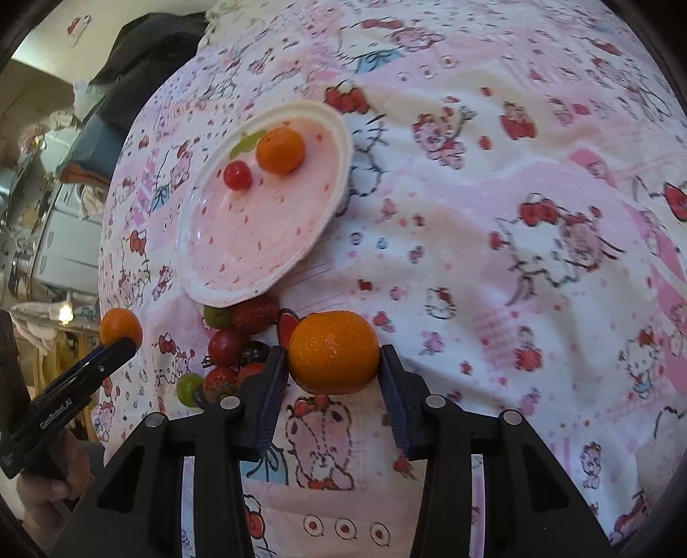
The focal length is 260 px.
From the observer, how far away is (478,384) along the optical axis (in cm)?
10.6

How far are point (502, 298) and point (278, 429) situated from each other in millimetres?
151

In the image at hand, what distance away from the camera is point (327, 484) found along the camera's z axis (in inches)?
4.77

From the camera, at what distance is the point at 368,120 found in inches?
7.17

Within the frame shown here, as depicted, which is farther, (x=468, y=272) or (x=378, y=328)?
(x=378, y=328)

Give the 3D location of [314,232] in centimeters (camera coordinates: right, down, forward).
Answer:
(-1.1, -3.3, 16.1)

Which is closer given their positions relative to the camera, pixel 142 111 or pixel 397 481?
pixel 397 481

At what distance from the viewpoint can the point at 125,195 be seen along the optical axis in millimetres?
337

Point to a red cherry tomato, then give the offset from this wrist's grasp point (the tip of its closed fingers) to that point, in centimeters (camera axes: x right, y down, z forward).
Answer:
(237,175), offset (-9.1, -14.1, 9.5)

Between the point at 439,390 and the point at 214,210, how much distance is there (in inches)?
10.18

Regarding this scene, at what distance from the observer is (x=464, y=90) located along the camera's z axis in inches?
5.42

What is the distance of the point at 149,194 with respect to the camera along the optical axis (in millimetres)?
318

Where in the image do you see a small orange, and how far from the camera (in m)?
[280,151], 0.193 m

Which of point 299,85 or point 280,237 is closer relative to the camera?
point 280,237

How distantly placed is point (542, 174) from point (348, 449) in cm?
19.7

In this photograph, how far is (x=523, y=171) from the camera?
0.392ft

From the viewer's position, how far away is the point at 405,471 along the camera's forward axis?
4.15 inches

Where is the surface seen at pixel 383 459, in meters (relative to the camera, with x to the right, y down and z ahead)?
(0.026, 0.091, 0.115)

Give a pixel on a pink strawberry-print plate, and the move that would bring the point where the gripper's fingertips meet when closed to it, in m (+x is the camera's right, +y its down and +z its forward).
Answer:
(202, 283), offset (-0.113, -0.038, 0.079)

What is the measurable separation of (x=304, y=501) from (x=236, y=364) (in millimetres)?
112
